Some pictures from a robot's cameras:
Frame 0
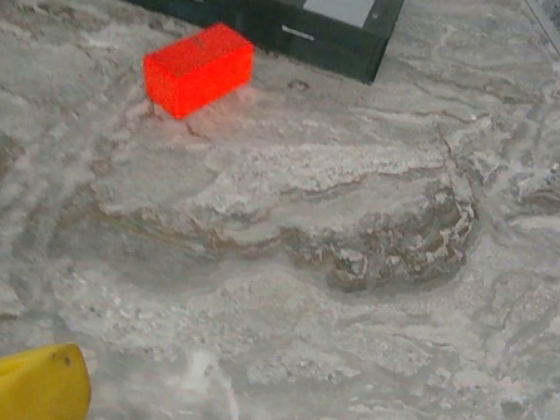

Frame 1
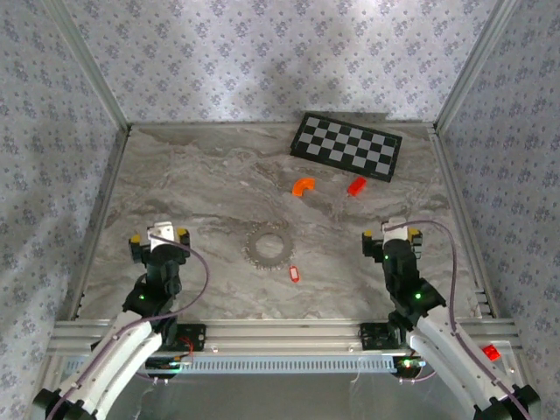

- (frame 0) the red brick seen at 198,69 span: 2.8 inches
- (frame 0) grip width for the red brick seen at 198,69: 1.6 inches
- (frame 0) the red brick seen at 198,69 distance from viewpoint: 10.9 inches
